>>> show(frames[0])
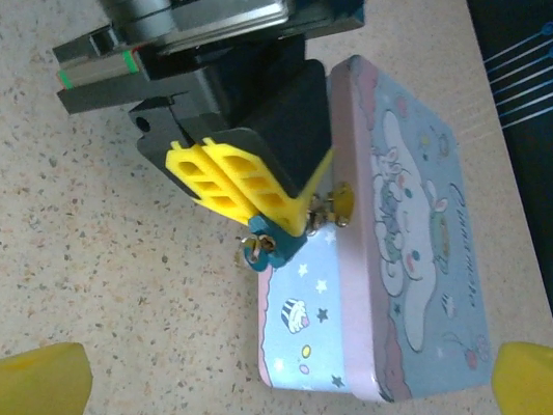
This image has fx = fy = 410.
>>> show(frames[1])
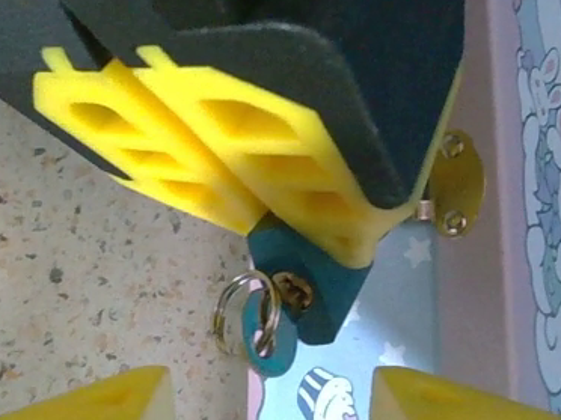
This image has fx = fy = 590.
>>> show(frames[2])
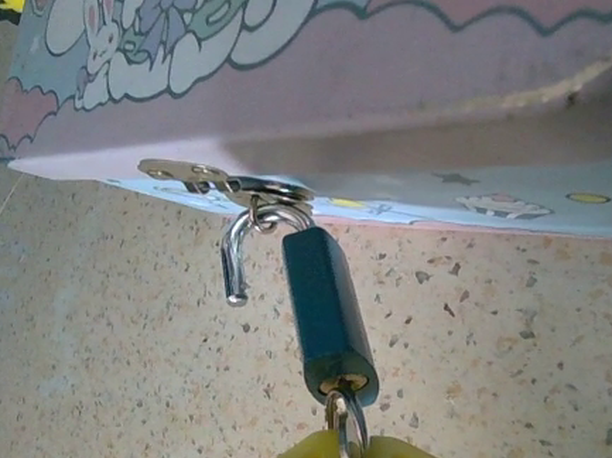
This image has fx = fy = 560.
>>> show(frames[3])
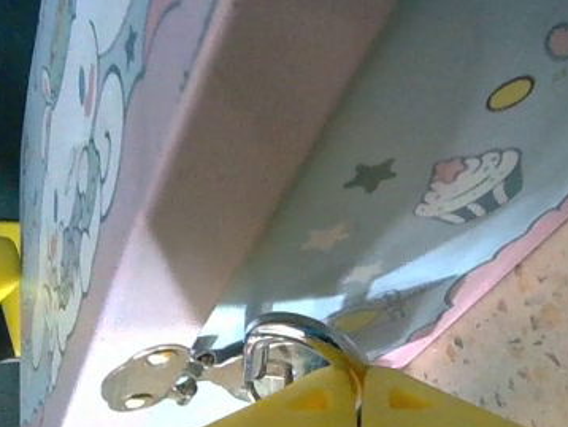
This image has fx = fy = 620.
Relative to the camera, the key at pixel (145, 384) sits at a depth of 107 millimeters.
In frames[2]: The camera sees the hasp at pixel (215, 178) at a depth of 107 millimeters.
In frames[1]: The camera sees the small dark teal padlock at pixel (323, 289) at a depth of 101 millimeters.
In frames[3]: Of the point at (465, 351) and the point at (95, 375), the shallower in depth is the point at (95, 375).
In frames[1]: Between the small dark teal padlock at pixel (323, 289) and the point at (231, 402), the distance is 87 millimeters.
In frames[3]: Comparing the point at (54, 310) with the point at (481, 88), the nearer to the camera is the point at (481, 88).
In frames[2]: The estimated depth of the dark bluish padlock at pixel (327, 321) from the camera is 87 millimeters.
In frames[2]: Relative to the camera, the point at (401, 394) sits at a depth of 137 millimeters.
